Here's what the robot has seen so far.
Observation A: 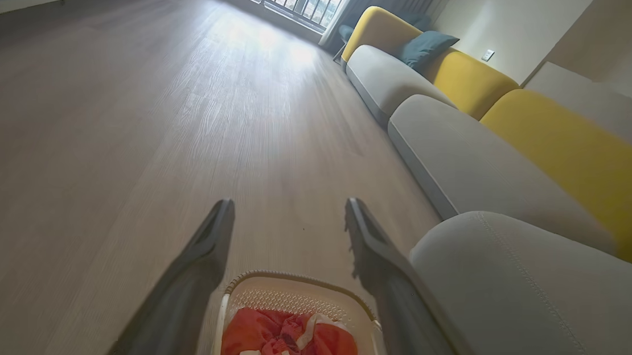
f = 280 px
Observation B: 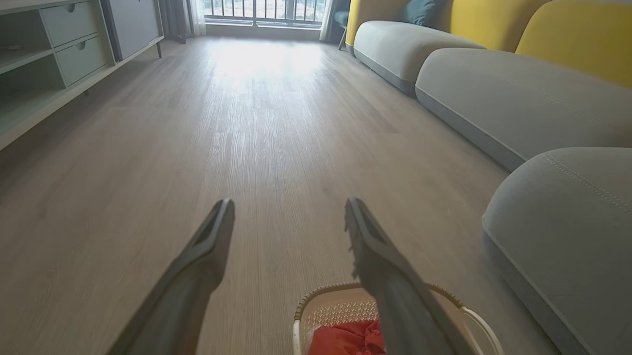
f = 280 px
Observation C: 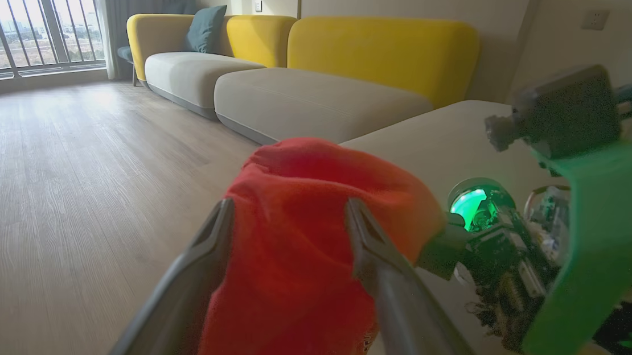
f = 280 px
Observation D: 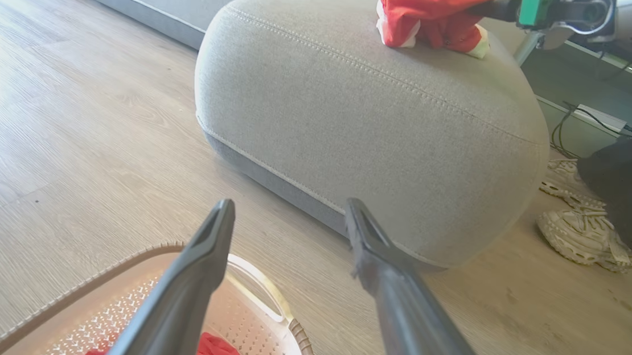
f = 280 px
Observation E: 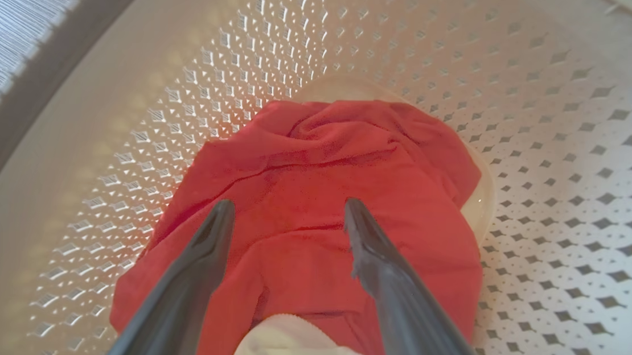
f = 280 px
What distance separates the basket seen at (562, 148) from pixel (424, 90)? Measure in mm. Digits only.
79
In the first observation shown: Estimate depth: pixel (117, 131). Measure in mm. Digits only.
808
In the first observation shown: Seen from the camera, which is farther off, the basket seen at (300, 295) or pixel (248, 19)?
pixel (248, 19)
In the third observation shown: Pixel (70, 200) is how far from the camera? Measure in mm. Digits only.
1012
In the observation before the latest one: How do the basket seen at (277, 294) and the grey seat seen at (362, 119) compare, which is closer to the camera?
basket
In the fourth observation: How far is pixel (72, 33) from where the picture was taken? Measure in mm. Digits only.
889
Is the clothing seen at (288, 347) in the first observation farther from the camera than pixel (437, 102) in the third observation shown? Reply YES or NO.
NO
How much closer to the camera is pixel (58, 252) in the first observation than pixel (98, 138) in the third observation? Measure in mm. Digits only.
1028
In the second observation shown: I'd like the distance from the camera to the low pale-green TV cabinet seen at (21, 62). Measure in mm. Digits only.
809
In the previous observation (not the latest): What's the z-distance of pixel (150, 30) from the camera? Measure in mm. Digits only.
1071
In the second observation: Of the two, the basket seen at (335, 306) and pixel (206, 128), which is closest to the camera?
basket seen at (335, 306)
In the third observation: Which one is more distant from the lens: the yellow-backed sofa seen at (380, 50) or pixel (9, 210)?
yellow-backed sofa seen at (380, 50)
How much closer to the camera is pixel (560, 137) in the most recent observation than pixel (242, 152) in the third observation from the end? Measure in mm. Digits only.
1307
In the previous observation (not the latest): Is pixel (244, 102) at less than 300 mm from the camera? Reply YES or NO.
NO
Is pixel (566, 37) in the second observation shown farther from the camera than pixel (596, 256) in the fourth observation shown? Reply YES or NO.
YES
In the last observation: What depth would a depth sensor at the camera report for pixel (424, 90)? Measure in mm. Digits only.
182
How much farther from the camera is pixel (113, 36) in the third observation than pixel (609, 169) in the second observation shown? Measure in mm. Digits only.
2262
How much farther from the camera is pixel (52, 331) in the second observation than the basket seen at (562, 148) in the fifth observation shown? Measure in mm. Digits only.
362
